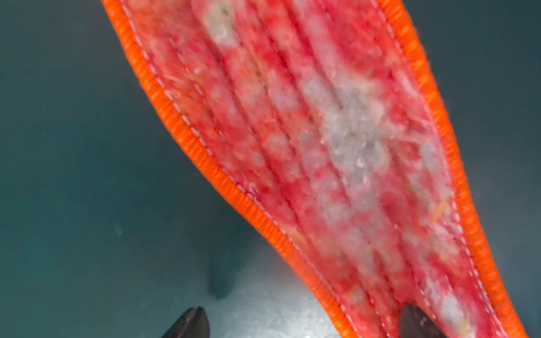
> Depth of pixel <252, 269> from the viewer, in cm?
Estimated at 10.7 cm.
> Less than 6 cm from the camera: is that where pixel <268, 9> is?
No.
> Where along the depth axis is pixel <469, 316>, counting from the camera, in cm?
About 8.9 cm from the camera.
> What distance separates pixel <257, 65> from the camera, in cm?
Looks like 8.6 cm.
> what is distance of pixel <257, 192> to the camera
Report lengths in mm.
It's 93 mm away.
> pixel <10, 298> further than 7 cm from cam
Yes.
